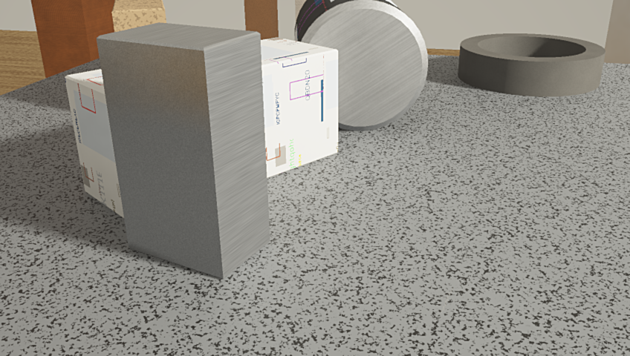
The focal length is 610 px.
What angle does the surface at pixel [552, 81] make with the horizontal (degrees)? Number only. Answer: 90
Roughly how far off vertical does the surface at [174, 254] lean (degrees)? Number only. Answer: 0
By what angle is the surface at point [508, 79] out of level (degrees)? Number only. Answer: 90
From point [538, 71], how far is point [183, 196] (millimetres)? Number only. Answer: 290
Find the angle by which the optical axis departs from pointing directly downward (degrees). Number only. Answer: 66
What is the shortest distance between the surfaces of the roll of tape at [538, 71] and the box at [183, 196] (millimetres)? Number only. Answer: 252
